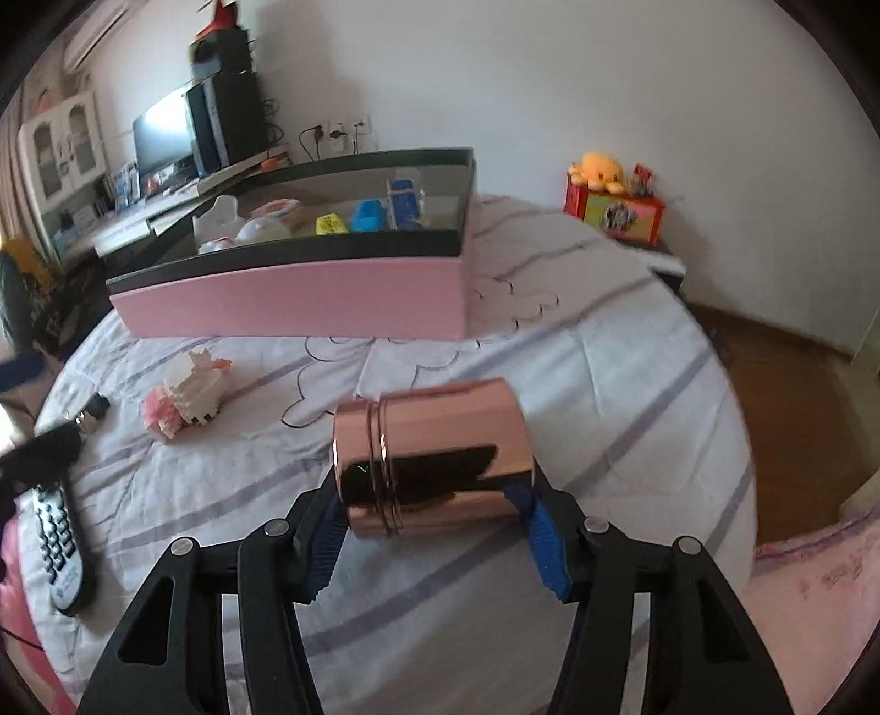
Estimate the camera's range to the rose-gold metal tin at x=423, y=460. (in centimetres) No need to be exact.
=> 8 centimetres, roughly.
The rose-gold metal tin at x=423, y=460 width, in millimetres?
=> Around 52 millimetres across.
